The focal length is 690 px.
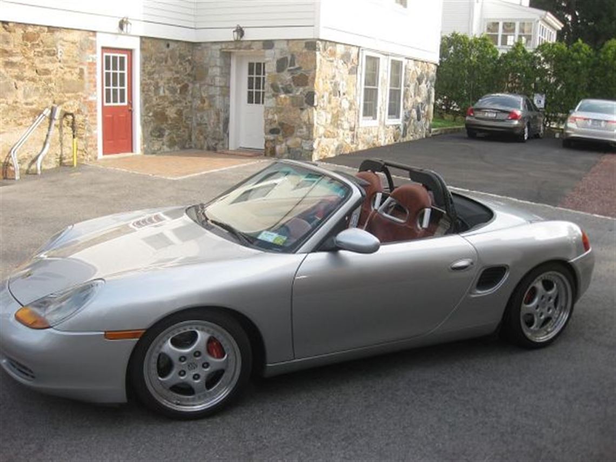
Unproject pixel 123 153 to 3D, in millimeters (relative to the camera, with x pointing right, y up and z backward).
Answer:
(-3799, 1602, -14250)

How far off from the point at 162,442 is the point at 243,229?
137 cm

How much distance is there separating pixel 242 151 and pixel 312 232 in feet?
38.6

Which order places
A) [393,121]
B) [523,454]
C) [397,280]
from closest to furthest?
[523,454] < [397,280] < [393,121]

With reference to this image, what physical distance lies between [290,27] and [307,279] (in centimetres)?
1133

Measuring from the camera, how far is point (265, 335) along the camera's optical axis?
374 cm

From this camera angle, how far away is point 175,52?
15297mm

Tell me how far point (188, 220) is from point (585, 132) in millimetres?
17955

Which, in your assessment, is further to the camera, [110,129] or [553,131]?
[553,131]

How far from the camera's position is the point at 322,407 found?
12.7 ft

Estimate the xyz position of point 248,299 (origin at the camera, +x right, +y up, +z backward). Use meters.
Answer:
(-0.31, -0.36, -3.63)

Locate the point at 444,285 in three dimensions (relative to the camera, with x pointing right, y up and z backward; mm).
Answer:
(846, -334, -4273)

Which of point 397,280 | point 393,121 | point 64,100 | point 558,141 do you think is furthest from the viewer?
point 558,141

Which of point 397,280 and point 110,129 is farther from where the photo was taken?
point 110,129

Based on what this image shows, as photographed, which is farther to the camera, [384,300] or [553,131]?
[553,131]

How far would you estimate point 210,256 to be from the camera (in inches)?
149

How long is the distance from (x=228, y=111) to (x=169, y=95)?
1.36m

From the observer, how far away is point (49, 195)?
10062mm

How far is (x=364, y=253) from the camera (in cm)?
386

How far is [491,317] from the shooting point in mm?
4582

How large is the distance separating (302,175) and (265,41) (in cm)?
1068

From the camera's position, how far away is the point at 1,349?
352 cm

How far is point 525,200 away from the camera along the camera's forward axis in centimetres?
1116
